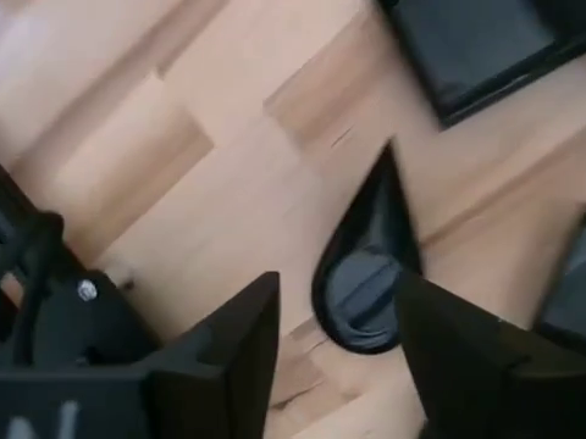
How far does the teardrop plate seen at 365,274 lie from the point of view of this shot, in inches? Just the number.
7
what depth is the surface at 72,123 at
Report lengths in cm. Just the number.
21
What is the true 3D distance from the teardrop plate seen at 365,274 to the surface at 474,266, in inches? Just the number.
2
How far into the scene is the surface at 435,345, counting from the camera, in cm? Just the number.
8
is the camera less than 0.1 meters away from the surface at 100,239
no
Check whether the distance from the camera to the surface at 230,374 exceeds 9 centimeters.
no
